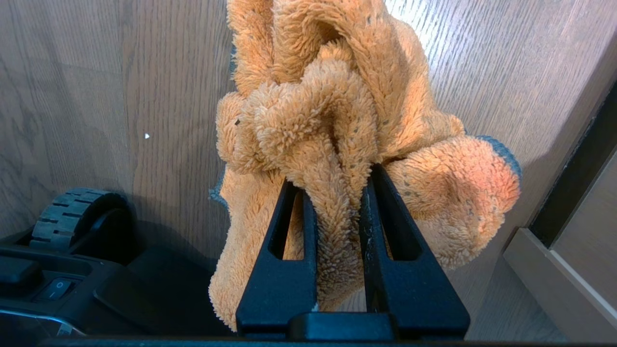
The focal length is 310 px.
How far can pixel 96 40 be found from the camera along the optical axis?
401mm

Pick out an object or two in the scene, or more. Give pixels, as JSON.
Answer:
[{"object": "fluffy orange cloth", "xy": [337, 111]}]

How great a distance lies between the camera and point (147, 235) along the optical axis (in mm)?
525

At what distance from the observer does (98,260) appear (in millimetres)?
340

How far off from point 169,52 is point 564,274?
58.0 centimetres

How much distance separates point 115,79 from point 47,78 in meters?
0.099

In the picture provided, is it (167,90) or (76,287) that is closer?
(76,287)

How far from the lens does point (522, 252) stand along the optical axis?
0.463 metres

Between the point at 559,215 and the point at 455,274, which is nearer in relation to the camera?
the point at 559,215

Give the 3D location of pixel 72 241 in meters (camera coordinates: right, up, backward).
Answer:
(-0.294, -0.085, -0.383)

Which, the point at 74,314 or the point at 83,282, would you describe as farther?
the point at 83,282

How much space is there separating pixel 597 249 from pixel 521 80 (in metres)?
0.224

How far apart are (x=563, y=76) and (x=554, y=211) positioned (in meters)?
0.185

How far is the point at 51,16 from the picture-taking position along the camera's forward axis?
393 millimetres

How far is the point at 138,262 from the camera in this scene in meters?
0.423

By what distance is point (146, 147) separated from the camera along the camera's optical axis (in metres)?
0.459

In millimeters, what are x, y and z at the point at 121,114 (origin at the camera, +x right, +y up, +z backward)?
(-267, 84, -441)

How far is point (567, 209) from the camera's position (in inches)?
16.16
